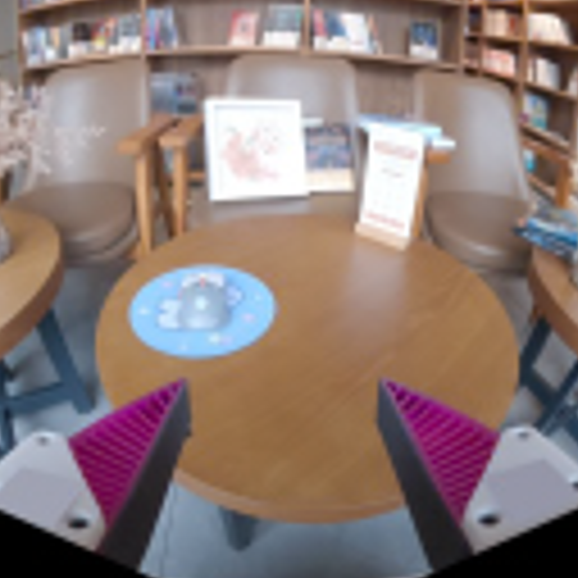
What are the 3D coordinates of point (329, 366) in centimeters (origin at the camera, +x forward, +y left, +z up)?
(47.5, -4.9, -9.4)

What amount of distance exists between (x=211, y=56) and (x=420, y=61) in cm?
121.4

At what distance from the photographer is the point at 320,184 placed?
1.156 metres

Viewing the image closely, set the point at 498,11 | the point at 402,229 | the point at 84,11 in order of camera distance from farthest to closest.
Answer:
1. the point at 498,11
2. the point at 84,11
3. the point at 402,229

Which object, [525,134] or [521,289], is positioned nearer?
[521,289]

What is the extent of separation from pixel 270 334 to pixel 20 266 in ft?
1.508

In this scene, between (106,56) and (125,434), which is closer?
(125,434)

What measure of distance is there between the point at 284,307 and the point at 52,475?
484 millimetres

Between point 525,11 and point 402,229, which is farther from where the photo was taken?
point 525,11

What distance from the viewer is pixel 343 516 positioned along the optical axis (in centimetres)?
33.5

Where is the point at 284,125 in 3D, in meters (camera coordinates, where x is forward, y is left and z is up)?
(1.090, 0.013, 0.473)

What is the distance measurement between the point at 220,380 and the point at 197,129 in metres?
0.836

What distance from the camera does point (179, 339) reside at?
19.44 inches

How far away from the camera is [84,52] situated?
5.791 ft

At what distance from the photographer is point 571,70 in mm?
2047

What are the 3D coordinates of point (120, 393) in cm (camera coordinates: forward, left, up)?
(41.3, 18.8, -12.3)

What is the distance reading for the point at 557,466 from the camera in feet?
0.261

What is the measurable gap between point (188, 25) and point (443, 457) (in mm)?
2453

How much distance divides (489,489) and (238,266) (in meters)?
0.584

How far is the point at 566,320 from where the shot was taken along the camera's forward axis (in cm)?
55.9

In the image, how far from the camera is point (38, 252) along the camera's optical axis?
0.625 meters

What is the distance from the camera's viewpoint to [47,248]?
0.643 m

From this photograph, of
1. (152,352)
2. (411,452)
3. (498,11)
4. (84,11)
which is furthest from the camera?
(498,11)
